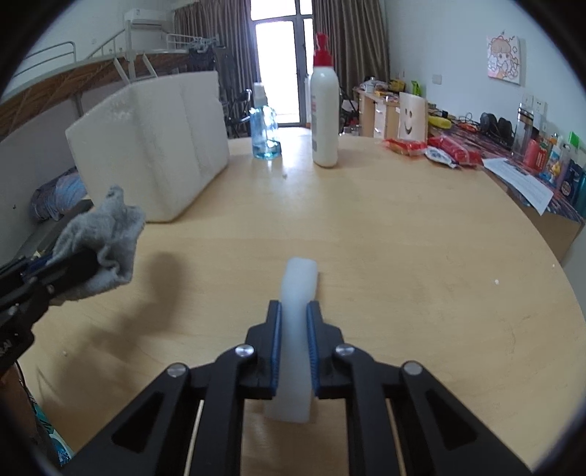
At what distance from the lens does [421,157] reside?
1.128ft

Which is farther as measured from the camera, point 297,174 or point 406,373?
point 297,174

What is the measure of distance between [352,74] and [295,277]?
355.1 cm

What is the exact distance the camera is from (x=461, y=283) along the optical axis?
146mm

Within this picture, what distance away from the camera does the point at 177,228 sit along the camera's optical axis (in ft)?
0.724

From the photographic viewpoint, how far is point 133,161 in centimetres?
17.3

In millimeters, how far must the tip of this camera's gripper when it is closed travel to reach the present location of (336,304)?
32

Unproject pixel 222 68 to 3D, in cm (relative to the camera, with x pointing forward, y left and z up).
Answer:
(233.6, 103.0, 262.7)

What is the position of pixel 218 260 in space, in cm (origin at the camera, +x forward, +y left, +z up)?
(18.2, 6.3, -0.9)

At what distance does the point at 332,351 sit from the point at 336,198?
7.57 inches

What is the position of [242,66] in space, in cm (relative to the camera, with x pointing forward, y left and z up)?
(251.1, 77.2, 279.4)

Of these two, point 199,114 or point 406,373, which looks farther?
point 199,114

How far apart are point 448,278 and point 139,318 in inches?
9.82

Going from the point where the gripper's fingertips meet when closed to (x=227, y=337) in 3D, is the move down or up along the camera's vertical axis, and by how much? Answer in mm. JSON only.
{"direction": "down", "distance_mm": 20}

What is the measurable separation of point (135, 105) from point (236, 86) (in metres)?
3.606

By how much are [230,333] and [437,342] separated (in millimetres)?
136

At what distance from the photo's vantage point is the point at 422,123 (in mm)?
613

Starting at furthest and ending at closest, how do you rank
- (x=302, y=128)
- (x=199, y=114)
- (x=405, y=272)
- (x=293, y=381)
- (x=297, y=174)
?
(x=302, y=128) > (x=297, y=174) > (x=199, y=114) > (x=405, y=272) > (x=293, y=381)

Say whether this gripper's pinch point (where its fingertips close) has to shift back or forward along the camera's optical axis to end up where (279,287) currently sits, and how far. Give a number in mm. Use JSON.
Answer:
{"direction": "forward", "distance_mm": 29}

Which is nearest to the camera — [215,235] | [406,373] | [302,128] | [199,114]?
[406,373]

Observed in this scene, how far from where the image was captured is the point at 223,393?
55 millimetres

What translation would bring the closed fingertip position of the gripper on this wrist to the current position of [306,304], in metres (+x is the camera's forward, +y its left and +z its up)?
(-0.007, -0.006, 0.006)

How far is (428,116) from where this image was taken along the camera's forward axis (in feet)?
1.985

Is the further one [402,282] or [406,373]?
[402,282]

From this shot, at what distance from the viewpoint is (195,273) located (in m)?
0.173

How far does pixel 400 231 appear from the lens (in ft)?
0.646

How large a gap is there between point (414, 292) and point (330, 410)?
0.101 m
